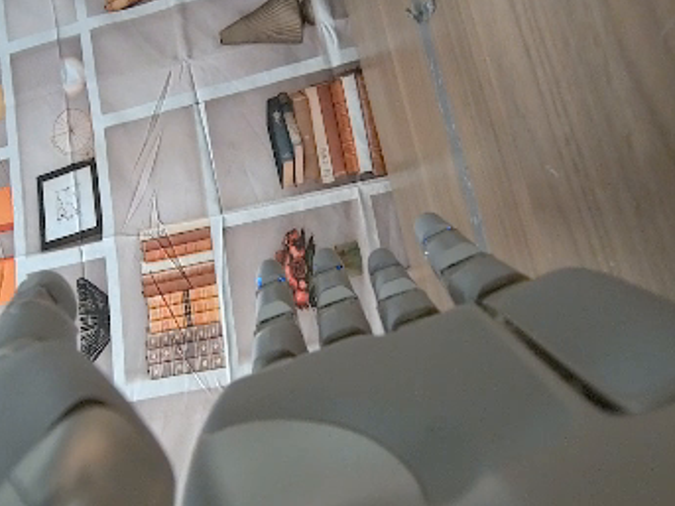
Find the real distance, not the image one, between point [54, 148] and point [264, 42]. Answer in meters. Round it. Between point [54, 148] and point [264, 42], the distance is 0.34m.
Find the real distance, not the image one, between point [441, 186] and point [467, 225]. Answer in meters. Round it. Between point [441, 186] and point [467, 225], the distance is 0.05m.
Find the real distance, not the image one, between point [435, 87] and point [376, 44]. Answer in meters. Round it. Between point [435, 87] and point [376, 44], the distance is 0.17m.
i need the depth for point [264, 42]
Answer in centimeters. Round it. The camera is separated from point [264, 42] by 60cm.
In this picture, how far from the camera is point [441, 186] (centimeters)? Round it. Point [441, 186] lies at roughly 36cm from the camera.
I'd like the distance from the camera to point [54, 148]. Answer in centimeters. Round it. From the lens, point [54, 148] is about 59cm away.
